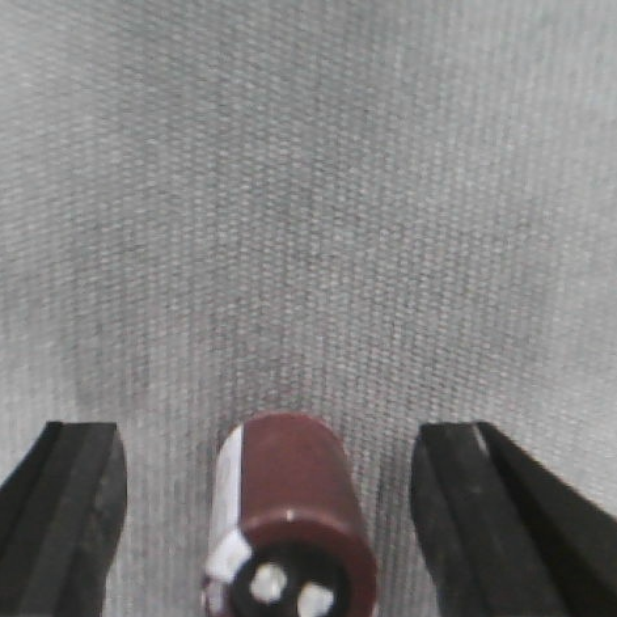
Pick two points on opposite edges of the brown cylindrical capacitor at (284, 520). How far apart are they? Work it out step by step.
Physical size ≈ 2.7 cm
Edge pixels: (211, 520), (363, 520)
Size in the image = 363 - 211 = 152 px
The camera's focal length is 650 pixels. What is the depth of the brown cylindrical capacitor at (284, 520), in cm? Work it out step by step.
Depth = focal length * physical size / size in the image = 650 * 2.7 / 152 = 11.5 cm
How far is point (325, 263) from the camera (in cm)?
13.2
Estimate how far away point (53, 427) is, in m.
0.10
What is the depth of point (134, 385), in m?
0.14
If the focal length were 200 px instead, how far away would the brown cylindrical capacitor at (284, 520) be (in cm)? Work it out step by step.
Depth = focal length * physical size / size in the image = 200 * 2.7 / 152 = 3.6 cm
